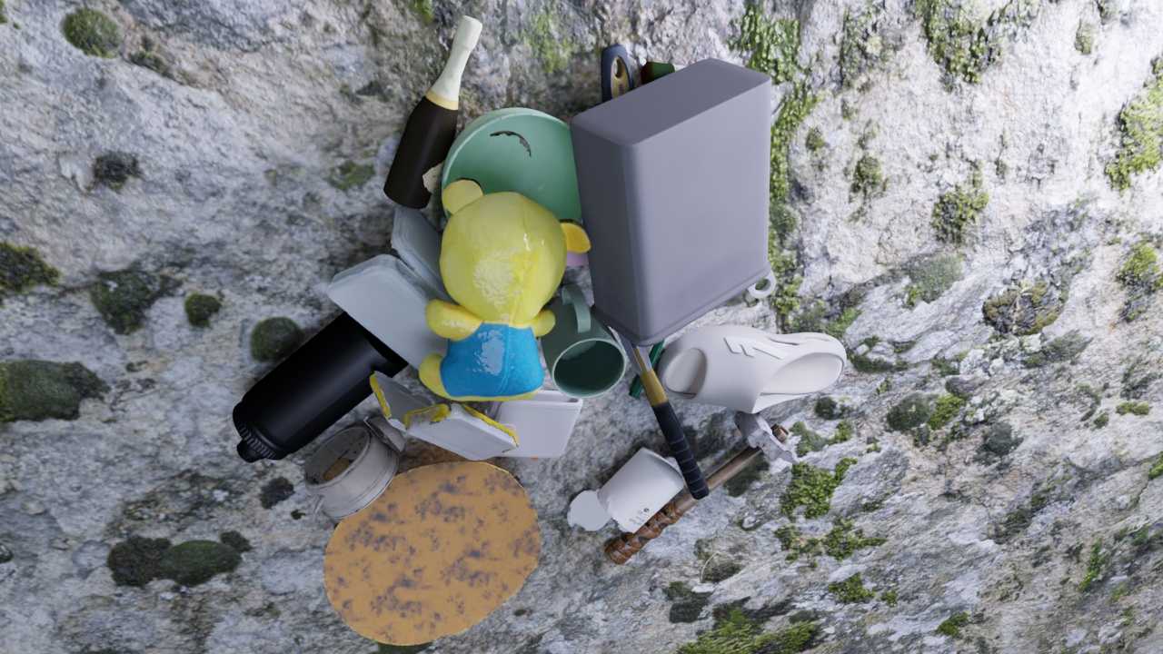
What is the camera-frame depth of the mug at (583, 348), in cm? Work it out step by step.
Opposite edges: (549, 304), (612, 388)
True size across the view ≈ 11.7 cm
Size in pixels = √((612 - 549)² + (388 - 304)²) = 105 px
Focal length ≈ 830 px
Depth = focal length × true size / size in pixels = 830 × 11.7 / 105 = 92.5 cm
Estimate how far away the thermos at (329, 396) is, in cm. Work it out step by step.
Opposite edges: (238, 454), (379, 340)
True size across the view ≈ 19.5 cm
Size in pixels = √((379 - 238)² + (454 - 340)²) = 181 px
Depth = focal length × true size / size in pixels = 830 × 19.5 / 181 = 89.4 cm
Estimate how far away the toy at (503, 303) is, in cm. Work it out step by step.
Opposite edges: (520, 193), (488, 401)
True size across the view ≈ 20.0 cm
Size in pixels = √((520 - 488)² + (401 - 193)²) = 210 px
Depth = focal length × true size / size in pixels = 830 × 20.0 / 210 = 79.0 cm
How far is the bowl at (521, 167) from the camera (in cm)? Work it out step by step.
Opposite edges: (442, 172), (576, 172)
True size across the view ≈ 13.1 cm
Size in pixels = 576 - 442 = 134 px
Depth = focal length × true size / size in pixels = 830 × 13.1 / 134 = 81.1 cm
